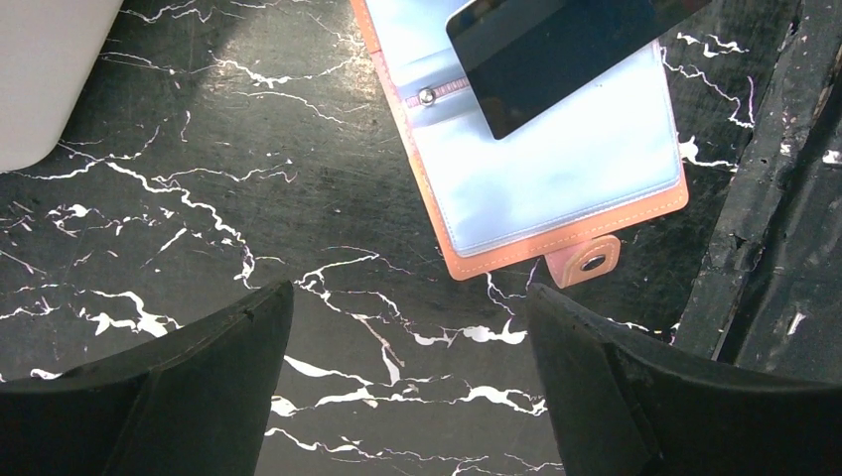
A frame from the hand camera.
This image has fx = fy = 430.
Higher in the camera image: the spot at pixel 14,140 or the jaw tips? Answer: In the camera image, the spot at pixel 14,140 appears higher than the jaw tips.
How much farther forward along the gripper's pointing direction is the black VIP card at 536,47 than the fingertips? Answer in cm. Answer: That'd be 5.5 cm.
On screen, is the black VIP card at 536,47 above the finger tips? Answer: Yes.
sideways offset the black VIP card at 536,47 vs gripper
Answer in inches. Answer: For the black VIP card at 536,47: 1.7 in to the right.
